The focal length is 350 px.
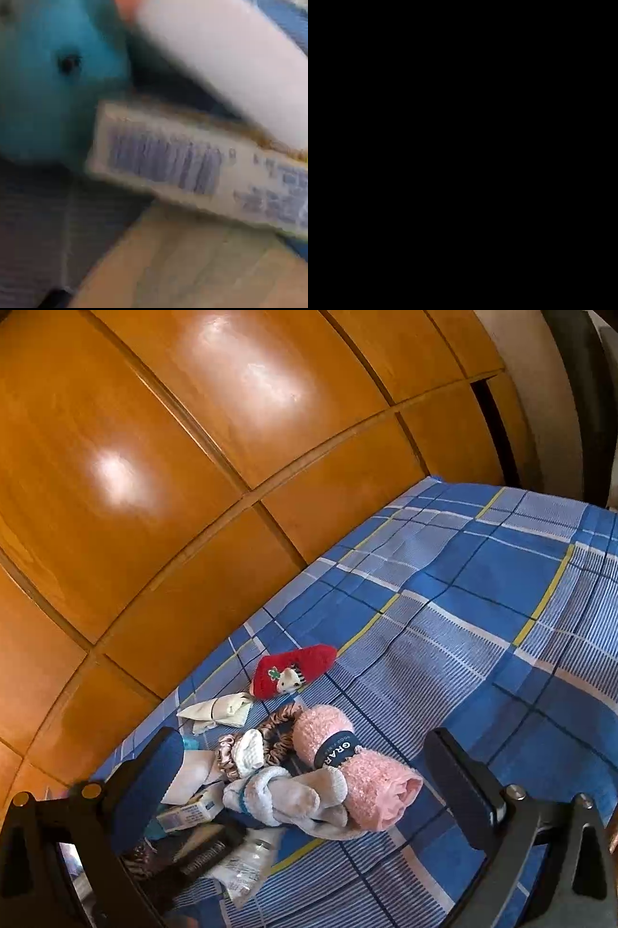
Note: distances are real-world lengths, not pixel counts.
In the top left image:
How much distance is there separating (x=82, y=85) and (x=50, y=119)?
0.015 m

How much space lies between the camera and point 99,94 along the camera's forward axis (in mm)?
109

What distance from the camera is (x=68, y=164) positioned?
0.408 feet

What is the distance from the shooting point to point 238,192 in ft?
0.298

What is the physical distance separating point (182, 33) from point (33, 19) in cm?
4.9

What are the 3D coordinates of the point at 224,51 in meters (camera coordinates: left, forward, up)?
(-0.018, 0.087, 0.027)

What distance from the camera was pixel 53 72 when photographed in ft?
0.339

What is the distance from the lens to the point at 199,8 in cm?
8.4

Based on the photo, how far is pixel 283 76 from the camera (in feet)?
0.287

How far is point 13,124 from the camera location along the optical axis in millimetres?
109

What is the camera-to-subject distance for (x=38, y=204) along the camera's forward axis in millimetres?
130

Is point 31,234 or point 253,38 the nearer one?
point 253,38

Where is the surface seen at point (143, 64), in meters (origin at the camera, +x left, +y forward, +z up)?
(0.004, 0.114, 0.030)

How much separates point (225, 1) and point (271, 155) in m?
0.043

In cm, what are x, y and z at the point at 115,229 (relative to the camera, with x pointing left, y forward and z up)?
(1.5, 12.5, -2.7)

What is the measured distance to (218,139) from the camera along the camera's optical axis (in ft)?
0.291

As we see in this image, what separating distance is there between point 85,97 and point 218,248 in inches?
2.41

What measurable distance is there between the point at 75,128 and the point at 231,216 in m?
0.057

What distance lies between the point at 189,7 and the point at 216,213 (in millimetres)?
56

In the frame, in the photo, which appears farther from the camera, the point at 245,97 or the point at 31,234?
the point at 31,234

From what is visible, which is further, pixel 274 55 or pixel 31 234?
pixel 31 234
